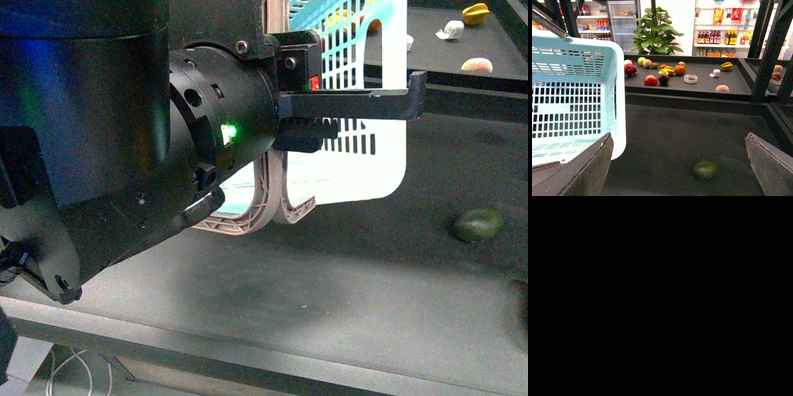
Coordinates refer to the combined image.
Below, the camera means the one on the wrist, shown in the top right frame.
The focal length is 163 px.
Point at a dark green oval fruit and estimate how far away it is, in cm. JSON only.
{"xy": [705, 169], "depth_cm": 53.0}
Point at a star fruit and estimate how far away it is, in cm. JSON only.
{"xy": [668, 71], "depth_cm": 131.1}
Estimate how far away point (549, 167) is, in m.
0.278
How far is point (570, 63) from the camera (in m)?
0.420
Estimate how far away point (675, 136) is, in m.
0.727
